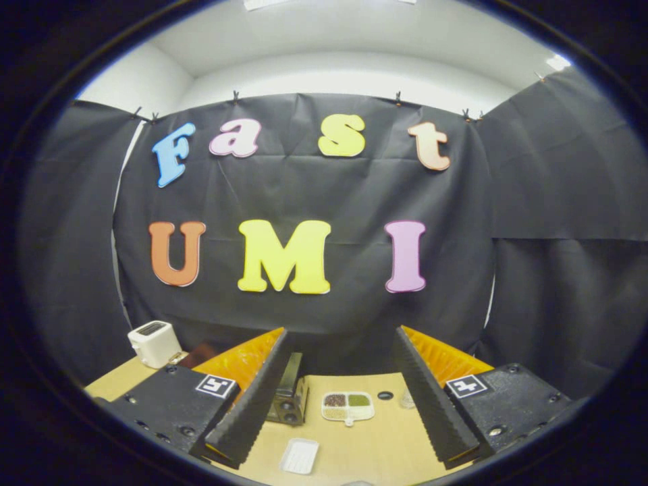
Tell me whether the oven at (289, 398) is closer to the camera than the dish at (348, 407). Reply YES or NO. YES
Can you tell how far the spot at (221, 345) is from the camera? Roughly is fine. 70 centimetres
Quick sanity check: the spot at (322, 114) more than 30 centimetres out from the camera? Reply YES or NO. YES
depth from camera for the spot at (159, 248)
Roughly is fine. 76 centimetres
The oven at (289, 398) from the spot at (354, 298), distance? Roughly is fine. 49 centimetres
